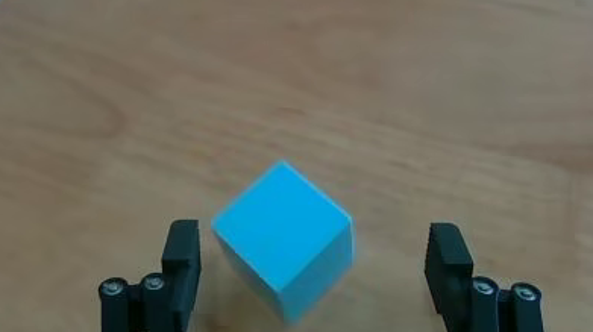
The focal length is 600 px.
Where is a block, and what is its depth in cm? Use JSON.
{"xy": [285, 234], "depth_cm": 17.1}
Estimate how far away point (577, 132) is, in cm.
21.4
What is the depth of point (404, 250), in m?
0.195
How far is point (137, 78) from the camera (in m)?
0.261
